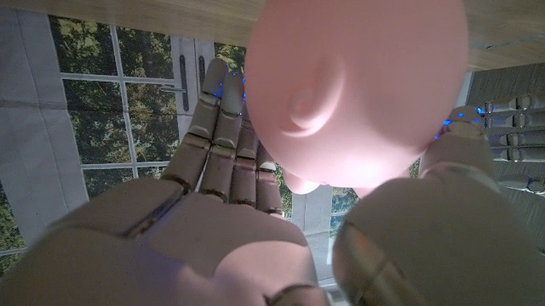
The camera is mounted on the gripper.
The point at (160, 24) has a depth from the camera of 39.7 cm.
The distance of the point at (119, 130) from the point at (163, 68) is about 18.0 cm.
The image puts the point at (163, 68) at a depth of 46.9 cm.
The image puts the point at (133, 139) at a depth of 48.8 cm.
